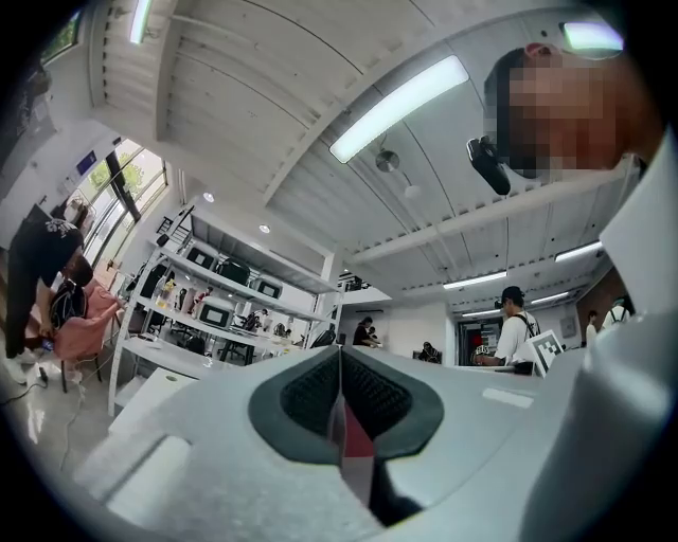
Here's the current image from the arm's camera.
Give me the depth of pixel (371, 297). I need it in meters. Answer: About 5.16 meters.
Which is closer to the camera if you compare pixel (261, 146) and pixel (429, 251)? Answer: Pixel (261, 146).
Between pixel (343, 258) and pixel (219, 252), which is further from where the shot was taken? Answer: Pixel (343, 258).
